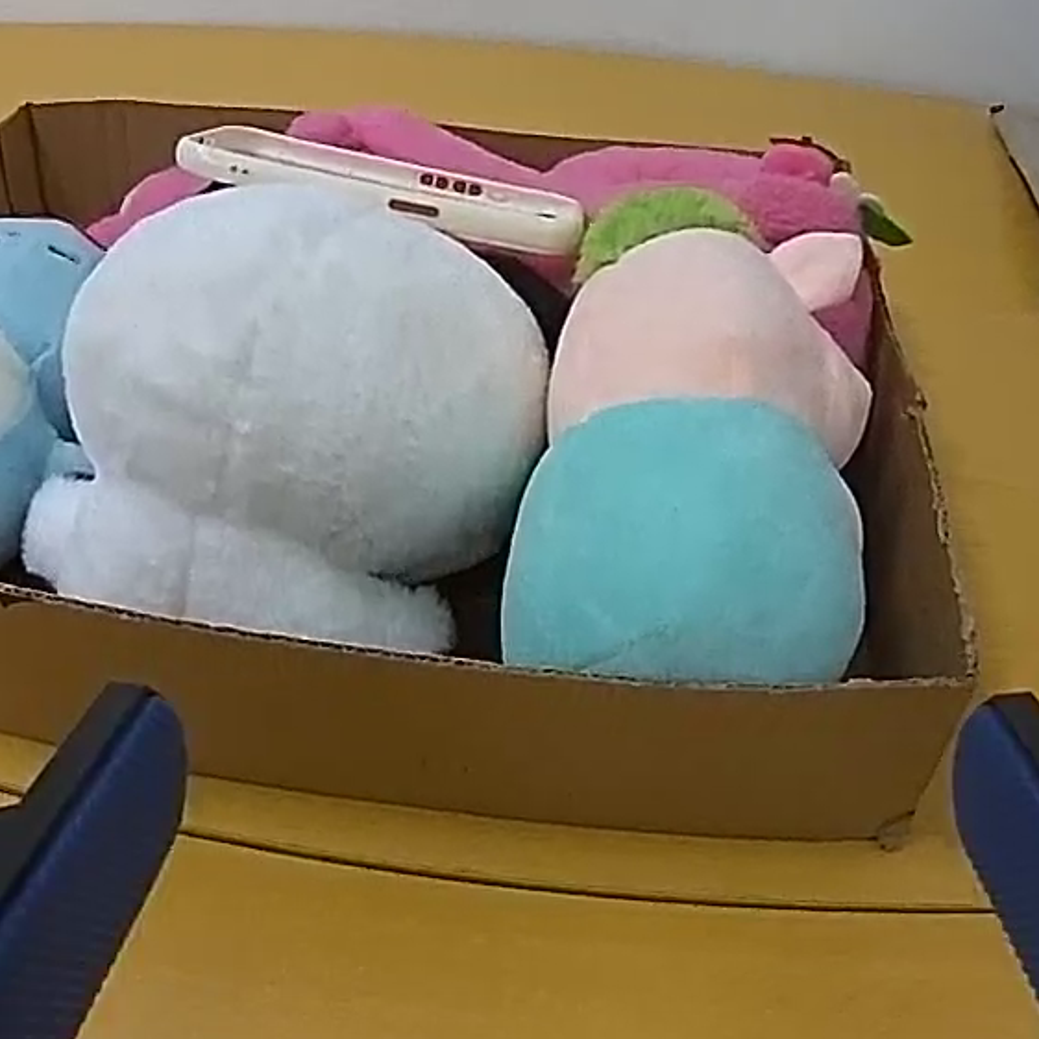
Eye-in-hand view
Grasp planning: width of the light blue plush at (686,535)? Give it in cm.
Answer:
9.9 centimetres
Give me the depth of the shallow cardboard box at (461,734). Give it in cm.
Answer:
30.8 centimetres
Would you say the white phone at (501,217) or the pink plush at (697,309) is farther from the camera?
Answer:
the white phone
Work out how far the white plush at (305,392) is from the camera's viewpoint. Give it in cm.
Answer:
31.3 centimetres
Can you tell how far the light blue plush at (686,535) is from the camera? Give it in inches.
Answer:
11.7 inches
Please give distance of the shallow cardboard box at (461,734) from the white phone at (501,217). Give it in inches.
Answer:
7.2 inches
